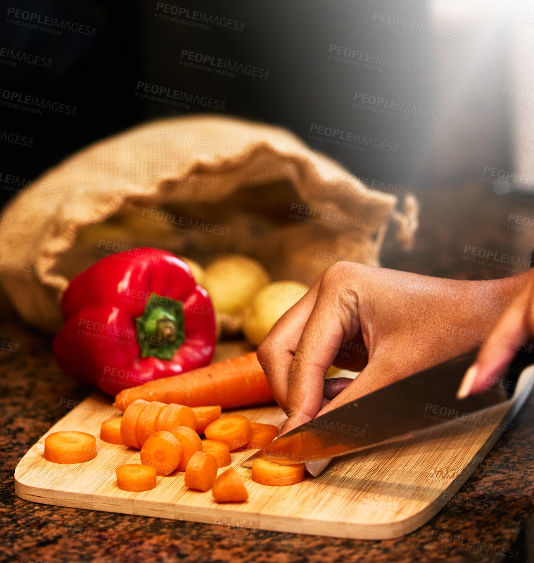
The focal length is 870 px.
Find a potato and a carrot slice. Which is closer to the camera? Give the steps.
Potato: at (234, 282), depth ~ 59.2 cm
Carrot slice: at (276, 473), depth ~ 39.1 cm
Depths: 39.1 < 59.2
Answer: carrot slice
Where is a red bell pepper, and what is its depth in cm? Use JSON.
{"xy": [134, 321], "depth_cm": 50.7}
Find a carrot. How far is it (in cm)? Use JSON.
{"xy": [207, 385], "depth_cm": 48.0}
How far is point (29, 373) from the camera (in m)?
0.535
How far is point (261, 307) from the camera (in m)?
0.555
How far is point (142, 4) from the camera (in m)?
0.717
